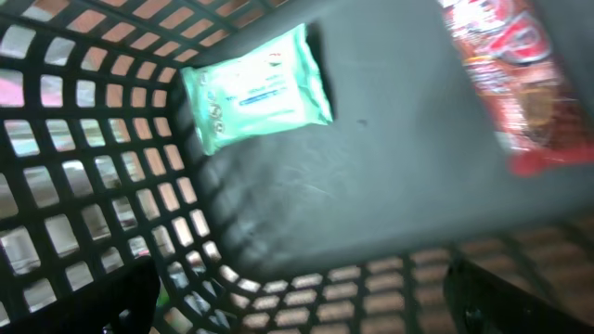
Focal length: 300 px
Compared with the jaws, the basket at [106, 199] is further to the left in the image.
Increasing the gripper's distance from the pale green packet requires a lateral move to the right.
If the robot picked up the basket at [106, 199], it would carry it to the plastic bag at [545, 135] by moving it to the right in the frame.
